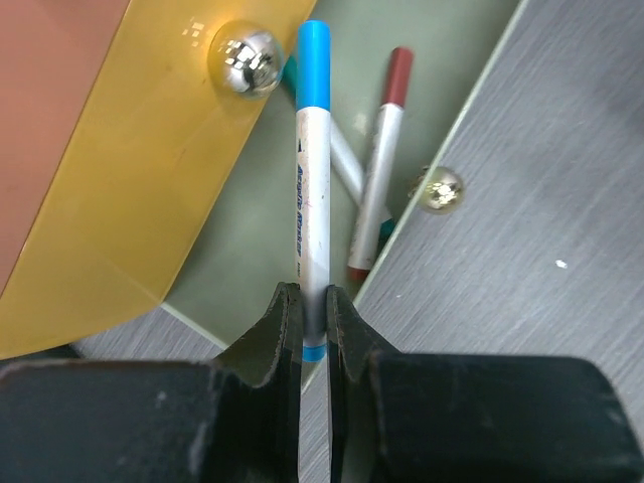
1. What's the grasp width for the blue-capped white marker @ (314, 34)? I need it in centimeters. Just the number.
1
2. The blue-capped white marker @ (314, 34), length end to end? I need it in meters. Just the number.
0.12
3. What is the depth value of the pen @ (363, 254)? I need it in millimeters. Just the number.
203
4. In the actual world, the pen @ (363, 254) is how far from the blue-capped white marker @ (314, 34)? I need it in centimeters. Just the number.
11
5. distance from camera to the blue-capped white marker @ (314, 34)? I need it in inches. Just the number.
5
